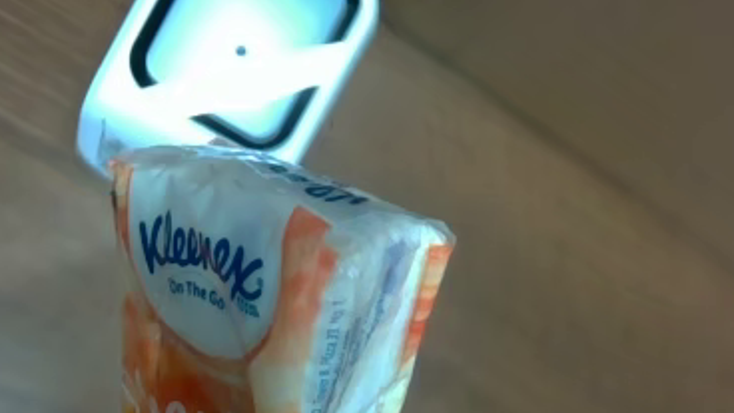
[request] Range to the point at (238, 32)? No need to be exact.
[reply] Approximately 26 cm.
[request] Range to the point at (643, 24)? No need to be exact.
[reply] Approximately 45 cm.
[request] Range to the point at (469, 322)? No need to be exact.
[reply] Approximately 35 cm.
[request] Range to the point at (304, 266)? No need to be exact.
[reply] Approximately 9 cm.
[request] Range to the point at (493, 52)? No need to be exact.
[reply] Approximately 40 cm.
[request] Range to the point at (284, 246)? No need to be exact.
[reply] Approximately 9 cm.
